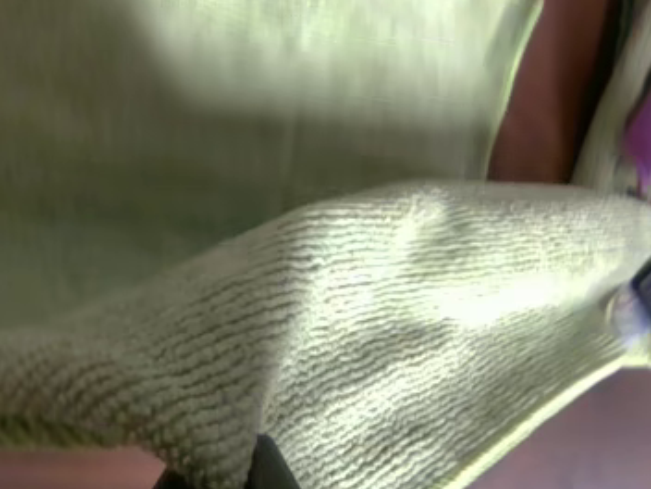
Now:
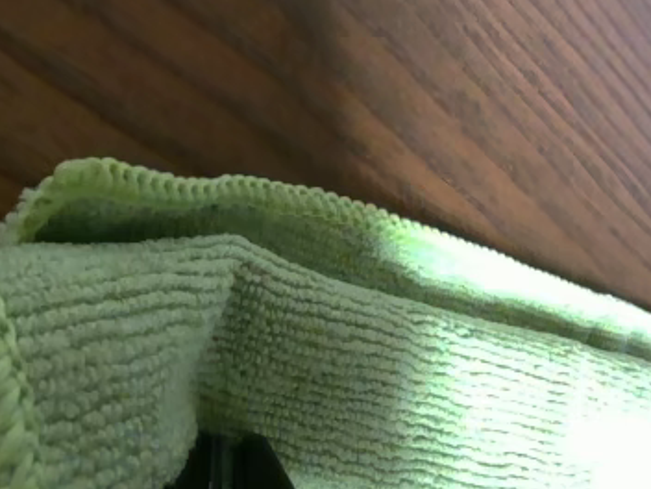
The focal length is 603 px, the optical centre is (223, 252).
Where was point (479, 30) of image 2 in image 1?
out of view
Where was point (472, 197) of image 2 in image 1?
out of view
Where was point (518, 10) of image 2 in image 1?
out of view
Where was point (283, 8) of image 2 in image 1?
out of view
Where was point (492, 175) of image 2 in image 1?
out of view
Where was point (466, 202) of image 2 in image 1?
out of view
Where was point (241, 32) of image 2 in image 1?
out of view
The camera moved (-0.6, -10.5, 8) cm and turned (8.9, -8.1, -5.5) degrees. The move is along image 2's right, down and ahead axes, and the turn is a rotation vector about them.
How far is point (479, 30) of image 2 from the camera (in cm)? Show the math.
Match in image 1: out of view, so can't triangulate
Estimated depth ≈ 13.3 cm
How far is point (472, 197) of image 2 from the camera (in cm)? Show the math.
Match in image 1: out of view, so can't triangulate
Estimated depth ≈ 13.5 cm
